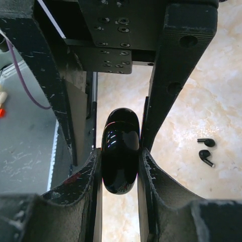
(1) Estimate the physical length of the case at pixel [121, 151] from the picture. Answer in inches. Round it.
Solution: 2 inches
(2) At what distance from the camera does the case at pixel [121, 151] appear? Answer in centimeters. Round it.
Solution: 12 centimeters
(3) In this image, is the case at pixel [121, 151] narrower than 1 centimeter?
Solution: no
